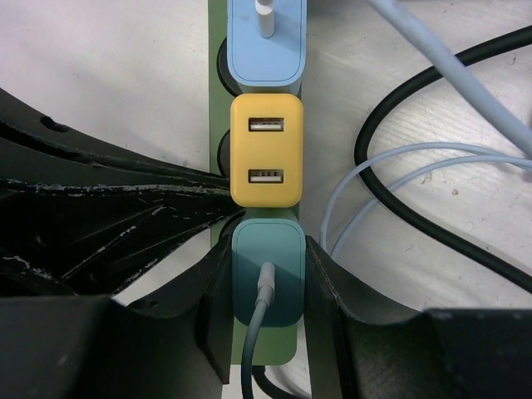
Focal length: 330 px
The physical width of the yellow adapter comes out to 2.5 centimetres.
Given the teal charger plug at (272,238) and the green socket strip, the farther one from the lens is the green socket strip.
The distance between the lens and the yellow adapter is 11.4 centimetres.
The estimated depth of the light blue plug at (264,66) from the camera is 11.3 centimetres.
